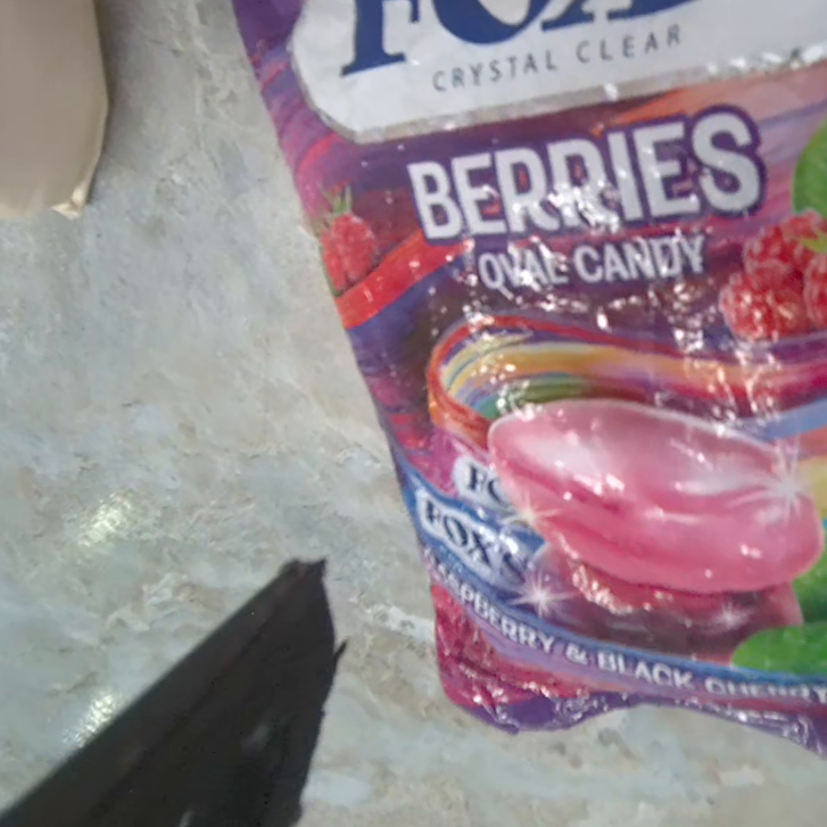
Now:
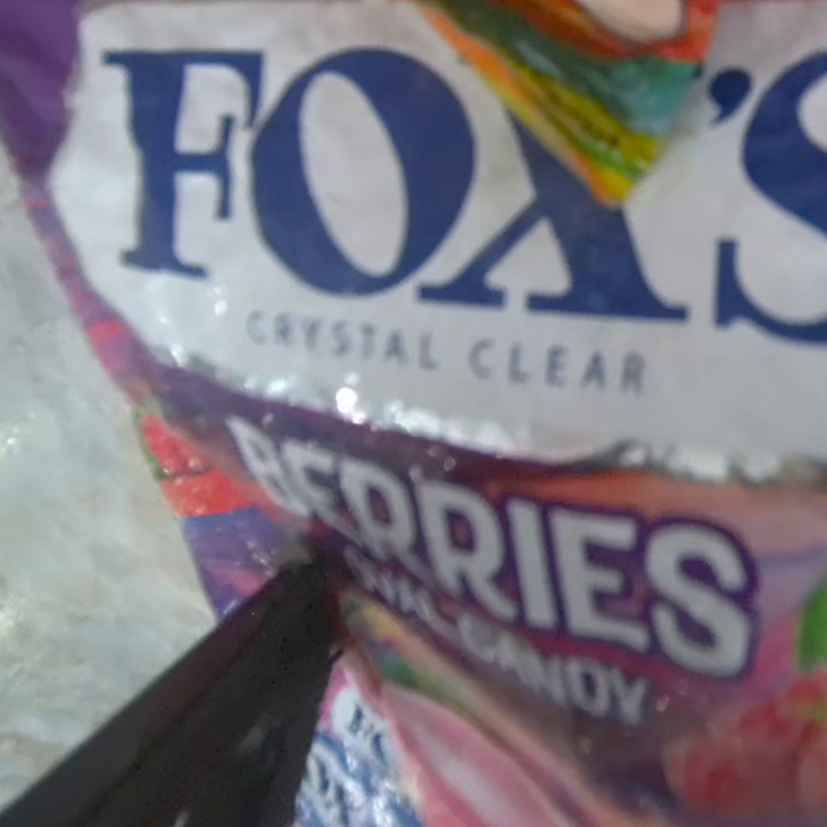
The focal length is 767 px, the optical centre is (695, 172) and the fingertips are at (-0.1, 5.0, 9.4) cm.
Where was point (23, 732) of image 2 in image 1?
[197, 579]
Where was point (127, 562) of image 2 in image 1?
[289, 398]
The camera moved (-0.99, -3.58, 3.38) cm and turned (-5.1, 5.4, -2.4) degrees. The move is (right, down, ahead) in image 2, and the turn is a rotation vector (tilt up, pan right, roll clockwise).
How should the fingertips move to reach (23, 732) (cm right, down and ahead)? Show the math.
In image 1: (197, 579)
Lens distortion: small
Corrected for the turn = (197, 579) rotated by (5.1, -5.4, 2.4) degrees = (96, 497)
Parallax in y = 497 - 732 = -235 px
Pixels from centre = 497 - 172 = 325 px
Depth = (focal length · move down - pixels from centre · move ahead) / parallax = (767 · (-3.58) - 325 · 3.38) / (-235) = (-2745.86 - 1098.5) / (-235) = -3844.36 / (-235) = 16.4 cm
Right of the camera ≈ -14.4 cm
Down from the camera ≈ 11.3 cm
Offset = (right, down, depth) - fingertips = (-14.4, 11.3, 16.4) - (-0.1, 5.0, 9.4) = (-14.3, 6.3, 7.0) cm
Is that point where the fingertips would close? no
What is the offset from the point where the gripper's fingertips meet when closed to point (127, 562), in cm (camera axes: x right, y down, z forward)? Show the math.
In image 1: (289, 398)
Lens distortion: small
Corrected for the turn = (289, 398) rotated by (5.1, -5.4, 2.4) degrees = (193, 317)
Parallax in y = 317 - 562 = -245 px
Pixels from centre = 317 - 172 = 145 px
Depth = (focal length · move down - pixels from centre · move ahead) / parallax = (767 · (-3.58) - 145 · 3.38) / (-245) = (-2745.86 - 490.1) / (-245) = -3235.96 / (-245) = 13.2 cm
Right of the camera ≈ -9.8 cm
Down from the camera ≈ 6.3 cm
Offset = (right, down, depth) - fingertips = (-9.8, 6.3, 13.2) - (-0.1, 5.0, 9.4) = (-9.7, 1.3, 3.8) cm
Is that point where the fingertips would close? no
